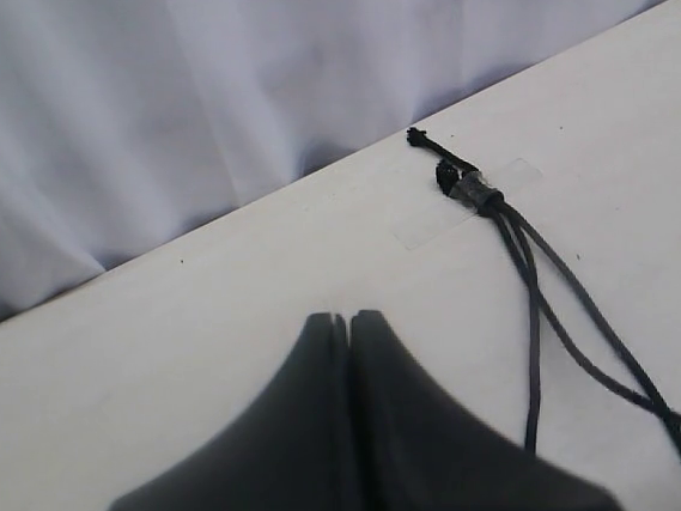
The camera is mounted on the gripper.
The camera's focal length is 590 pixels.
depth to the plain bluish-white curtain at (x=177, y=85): 43.8 centimeters
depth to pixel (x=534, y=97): 58.3 centimeters
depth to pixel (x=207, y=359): 45.2 centimeters
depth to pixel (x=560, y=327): 42.3 centimeters
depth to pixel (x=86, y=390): 45.2 centimeters
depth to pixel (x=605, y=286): 43.7 centimeters
